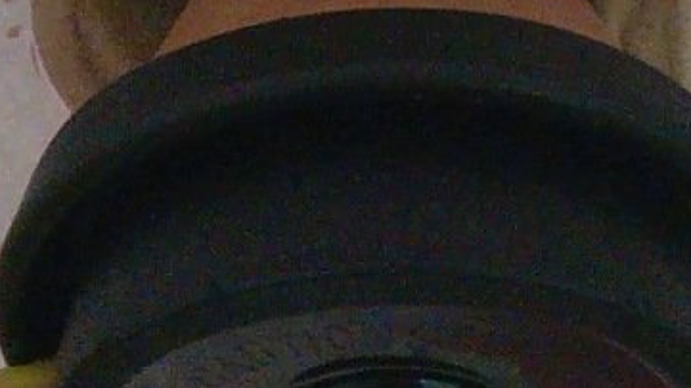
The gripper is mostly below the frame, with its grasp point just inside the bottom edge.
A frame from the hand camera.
What is the depth value of the takeout coffee @ <389, 285> in inches?
Answer:
2.3
From the wrist cam's point of view, where is the takeout coffee @ <389, 285> relative to the gripper's aim, horizontally and vertically in inches? Use signs: + is right and up.
Answer:
(0.0, 1.3)
